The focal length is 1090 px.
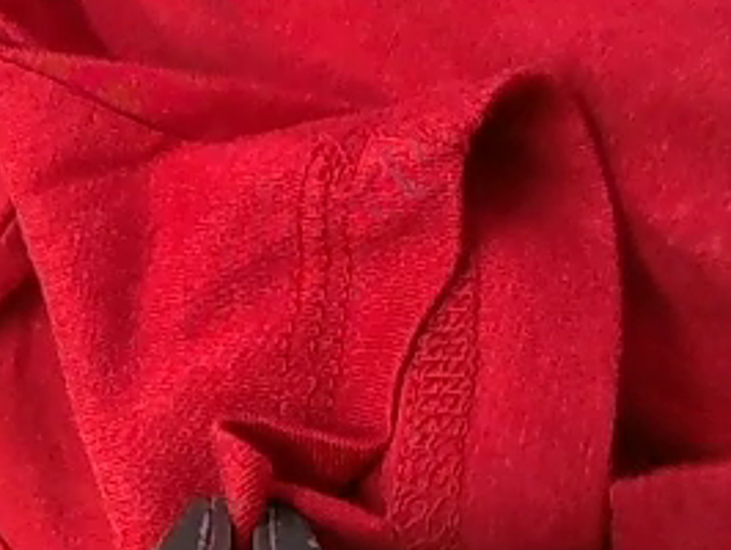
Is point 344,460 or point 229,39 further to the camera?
point 229,39

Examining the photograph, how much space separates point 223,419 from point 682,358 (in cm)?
6.7

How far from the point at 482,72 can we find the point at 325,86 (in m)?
0.028

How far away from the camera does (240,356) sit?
156mm

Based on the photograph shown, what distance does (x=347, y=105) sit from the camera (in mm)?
179

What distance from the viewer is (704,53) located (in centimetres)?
15.9

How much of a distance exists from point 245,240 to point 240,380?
0.021m

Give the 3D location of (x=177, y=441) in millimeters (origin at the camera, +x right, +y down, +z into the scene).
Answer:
(-27, 24, 154)

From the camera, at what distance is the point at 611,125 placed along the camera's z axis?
0.540 feet

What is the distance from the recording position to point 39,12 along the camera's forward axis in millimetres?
204

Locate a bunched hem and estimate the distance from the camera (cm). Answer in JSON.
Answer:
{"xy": [427, 336], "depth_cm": 15.3}

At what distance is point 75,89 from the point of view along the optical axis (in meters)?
0.181

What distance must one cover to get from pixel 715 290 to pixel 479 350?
0.115 feet

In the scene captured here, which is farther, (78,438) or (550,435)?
(78,438)

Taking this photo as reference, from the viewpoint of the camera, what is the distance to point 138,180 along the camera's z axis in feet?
0.582

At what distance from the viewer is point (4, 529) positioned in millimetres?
221

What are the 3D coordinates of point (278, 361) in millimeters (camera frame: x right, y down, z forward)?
(-13, 12, 155)

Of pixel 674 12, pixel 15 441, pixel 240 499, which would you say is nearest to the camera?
pixel 240 499
